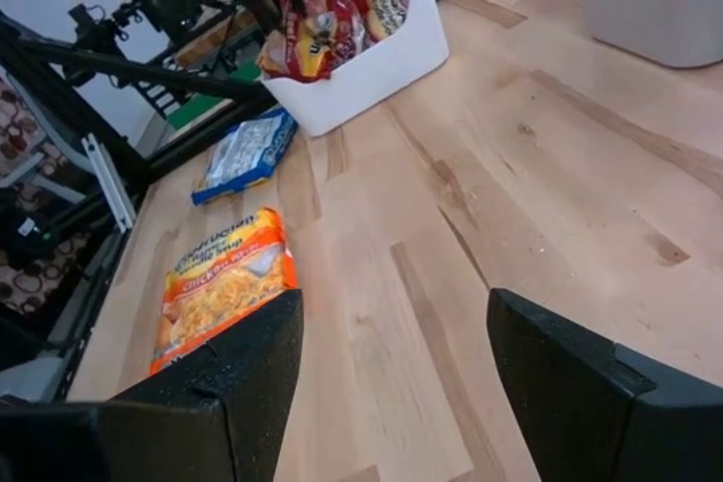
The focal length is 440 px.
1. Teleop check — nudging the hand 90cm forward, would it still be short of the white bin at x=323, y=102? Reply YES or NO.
NO.
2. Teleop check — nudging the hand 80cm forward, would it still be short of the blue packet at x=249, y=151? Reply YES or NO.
NO.
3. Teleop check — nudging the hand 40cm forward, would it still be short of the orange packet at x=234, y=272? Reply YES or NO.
NO.
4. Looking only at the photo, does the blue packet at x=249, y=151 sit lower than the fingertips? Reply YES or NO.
NO.
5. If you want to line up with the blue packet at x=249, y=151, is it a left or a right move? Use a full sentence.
The side of the gripper that the blue packet at x=249, y=151 is on is the left.
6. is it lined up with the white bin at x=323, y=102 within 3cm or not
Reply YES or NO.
NO.
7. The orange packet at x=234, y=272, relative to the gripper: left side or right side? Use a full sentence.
To center on the orange packet at x=234, y=272, the arm must translate left.
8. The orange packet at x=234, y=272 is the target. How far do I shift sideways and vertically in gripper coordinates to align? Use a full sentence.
The in-plane displacement from the gripper axis to the orange packet at x=234, y=272 amounts to 10.9cm to the left and 8.6cm down.
